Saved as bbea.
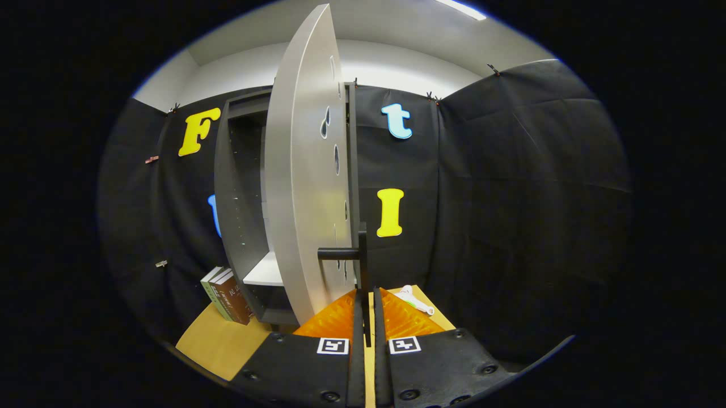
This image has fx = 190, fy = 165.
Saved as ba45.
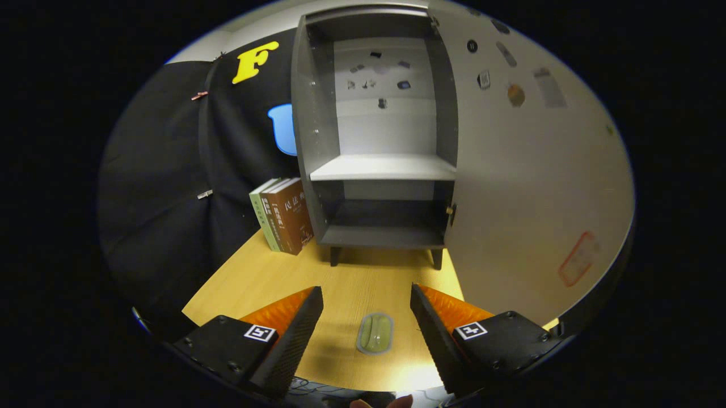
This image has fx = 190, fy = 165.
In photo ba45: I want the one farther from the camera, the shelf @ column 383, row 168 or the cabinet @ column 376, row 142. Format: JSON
{"value": "cabinet"}
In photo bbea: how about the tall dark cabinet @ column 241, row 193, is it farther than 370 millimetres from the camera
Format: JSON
{"value": true}
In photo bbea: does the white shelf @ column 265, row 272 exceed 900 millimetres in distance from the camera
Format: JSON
{"value": false}
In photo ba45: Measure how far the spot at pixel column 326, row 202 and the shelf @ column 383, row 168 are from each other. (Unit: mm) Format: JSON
{"value_mm": 229}
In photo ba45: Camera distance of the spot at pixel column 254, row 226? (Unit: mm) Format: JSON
{"value_mm": 946}
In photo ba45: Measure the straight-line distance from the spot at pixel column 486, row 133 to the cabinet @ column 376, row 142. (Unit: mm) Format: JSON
{"value_mm": 443}
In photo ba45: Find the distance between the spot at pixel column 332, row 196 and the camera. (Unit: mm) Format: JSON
{"value_mm": 623}
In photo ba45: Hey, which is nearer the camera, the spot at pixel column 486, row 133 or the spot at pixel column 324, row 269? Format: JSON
{"value": "spot at pixel column 486, row 133"}
